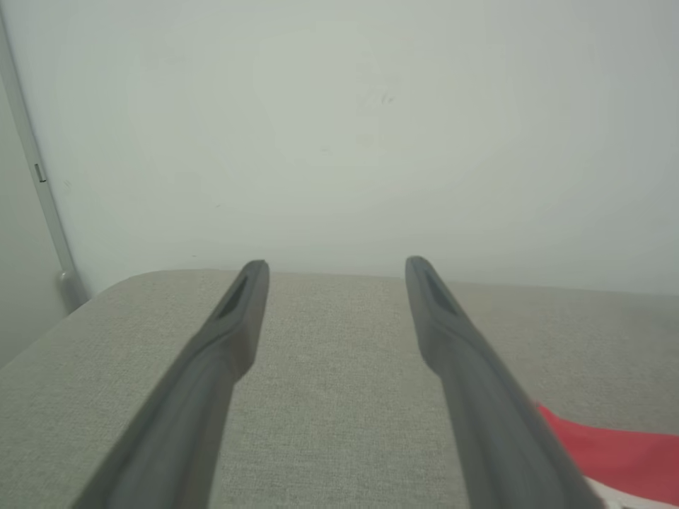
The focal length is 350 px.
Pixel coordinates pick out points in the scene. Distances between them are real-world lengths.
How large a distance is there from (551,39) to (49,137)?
0.96 meters

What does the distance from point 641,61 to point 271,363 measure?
0.75 meters

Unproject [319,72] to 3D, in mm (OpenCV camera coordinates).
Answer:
(-36, -319, 600)

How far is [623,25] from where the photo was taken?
1.716 feet

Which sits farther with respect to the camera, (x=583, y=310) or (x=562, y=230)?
(x=562, y=230)

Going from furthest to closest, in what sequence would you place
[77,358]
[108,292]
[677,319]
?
[108,292]
[677,319]
[77,358]

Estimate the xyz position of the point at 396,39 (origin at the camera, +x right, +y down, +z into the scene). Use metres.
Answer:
(0.095, -0.362, 0.568)

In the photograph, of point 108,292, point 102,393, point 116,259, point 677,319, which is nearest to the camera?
point 102,393

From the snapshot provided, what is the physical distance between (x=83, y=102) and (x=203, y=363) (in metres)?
0.82

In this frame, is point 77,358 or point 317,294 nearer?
point 77,358

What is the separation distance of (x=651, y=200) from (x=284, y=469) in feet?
2.56

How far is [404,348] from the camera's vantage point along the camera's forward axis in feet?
1.22

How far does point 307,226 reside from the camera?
715 millimetres

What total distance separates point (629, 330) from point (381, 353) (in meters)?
0.31

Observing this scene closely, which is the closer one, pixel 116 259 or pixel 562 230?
pixel 562 230

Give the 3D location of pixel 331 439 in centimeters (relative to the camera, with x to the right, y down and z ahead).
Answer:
(-0.6, 14.3, 27.5)

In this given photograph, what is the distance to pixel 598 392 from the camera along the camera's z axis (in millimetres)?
314

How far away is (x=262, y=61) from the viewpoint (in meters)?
0.60

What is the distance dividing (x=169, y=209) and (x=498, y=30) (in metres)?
0.70

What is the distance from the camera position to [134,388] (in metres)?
0.33

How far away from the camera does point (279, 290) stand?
490mm

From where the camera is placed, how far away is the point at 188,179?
2.303ft

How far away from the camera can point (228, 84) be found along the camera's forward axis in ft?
2.04
